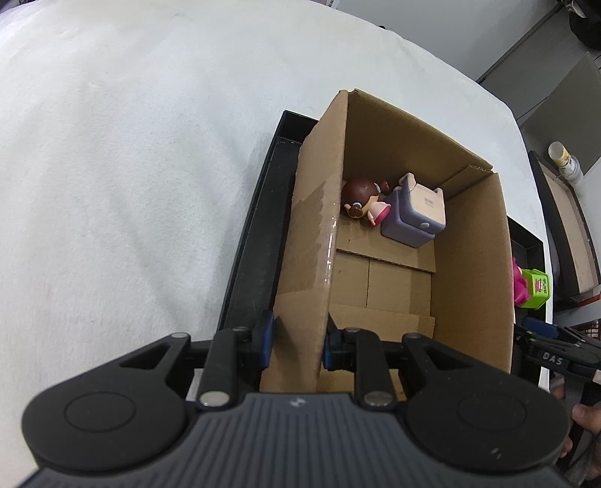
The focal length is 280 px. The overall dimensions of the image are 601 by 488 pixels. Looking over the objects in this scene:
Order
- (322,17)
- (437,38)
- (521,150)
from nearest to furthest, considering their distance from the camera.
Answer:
(322,17), (521,150), (437,38)

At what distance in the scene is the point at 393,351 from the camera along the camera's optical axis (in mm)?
93

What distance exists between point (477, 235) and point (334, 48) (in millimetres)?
326

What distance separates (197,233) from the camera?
20.1 cm

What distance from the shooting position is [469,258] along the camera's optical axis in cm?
20.0

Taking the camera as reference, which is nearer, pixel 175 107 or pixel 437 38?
pixel 175 107

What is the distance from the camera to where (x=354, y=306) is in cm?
20.9

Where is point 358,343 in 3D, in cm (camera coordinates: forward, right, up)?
(9.3, 2.2, -3.2)

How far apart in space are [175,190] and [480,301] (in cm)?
25.6

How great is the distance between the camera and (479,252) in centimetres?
19.1

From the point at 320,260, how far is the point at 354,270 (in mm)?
103

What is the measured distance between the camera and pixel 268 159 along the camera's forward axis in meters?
0.215

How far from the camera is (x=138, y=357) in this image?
73 millimetres

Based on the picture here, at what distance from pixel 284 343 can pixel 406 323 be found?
0.415ft

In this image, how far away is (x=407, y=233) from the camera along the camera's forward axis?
0.221 metres

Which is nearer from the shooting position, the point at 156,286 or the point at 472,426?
the point at 472,426

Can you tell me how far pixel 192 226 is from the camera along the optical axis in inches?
7.93

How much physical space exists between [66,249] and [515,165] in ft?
2.136

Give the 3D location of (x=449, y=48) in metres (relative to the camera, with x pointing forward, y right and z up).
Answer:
(1.015, 0.807, 1.082)

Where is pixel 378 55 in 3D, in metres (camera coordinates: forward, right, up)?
(0.353, 0.132, 0.317)

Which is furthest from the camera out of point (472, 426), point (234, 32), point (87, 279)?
point (234, 32)

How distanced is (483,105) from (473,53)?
1.106m
